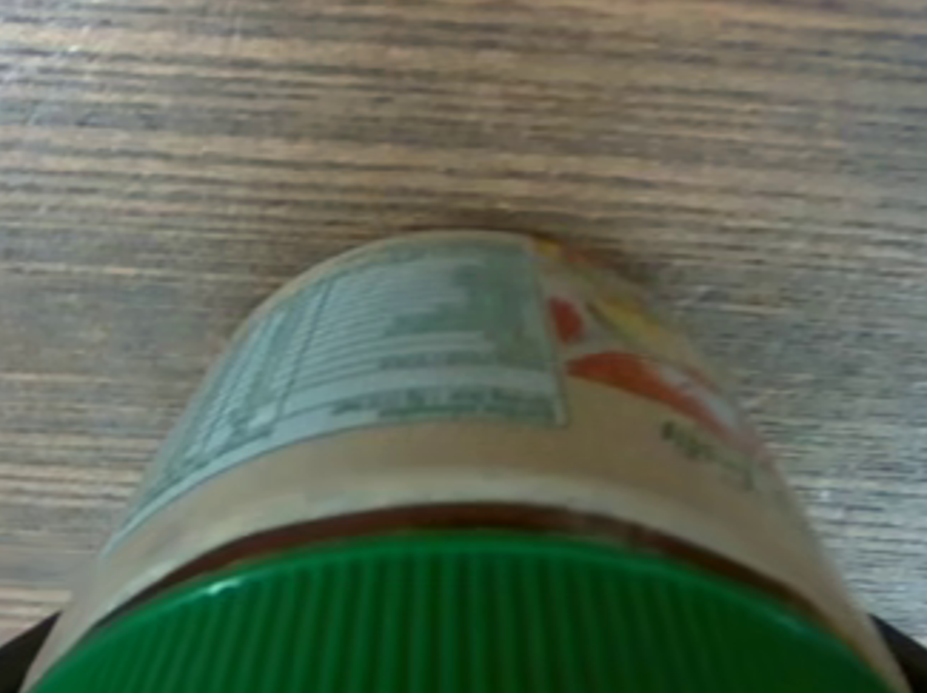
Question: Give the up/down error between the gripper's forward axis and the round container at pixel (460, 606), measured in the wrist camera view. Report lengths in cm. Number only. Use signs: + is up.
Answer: +3.5

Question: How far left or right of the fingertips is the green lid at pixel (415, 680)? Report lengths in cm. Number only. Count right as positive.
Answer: -0.2

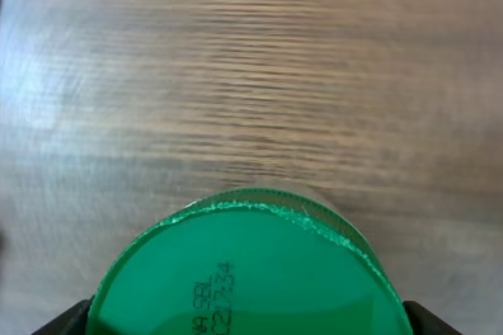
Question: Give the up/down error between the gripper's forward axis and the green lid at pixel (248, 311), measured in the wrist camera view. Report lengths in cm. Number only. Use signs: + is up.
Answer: +1.6

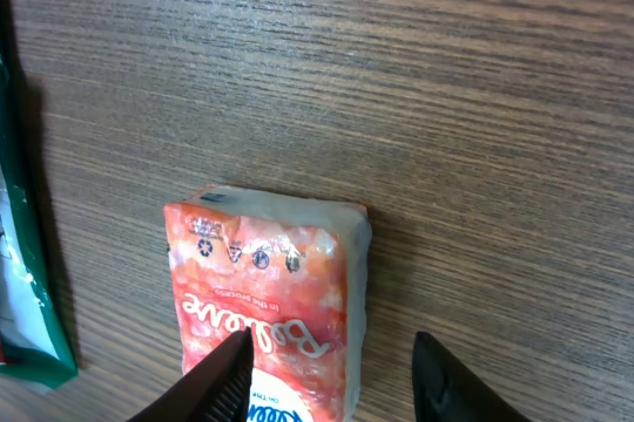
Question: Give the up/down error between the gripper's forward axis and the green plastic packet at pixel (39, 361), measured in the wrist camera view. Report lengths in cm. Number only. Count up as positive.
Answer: -7.7

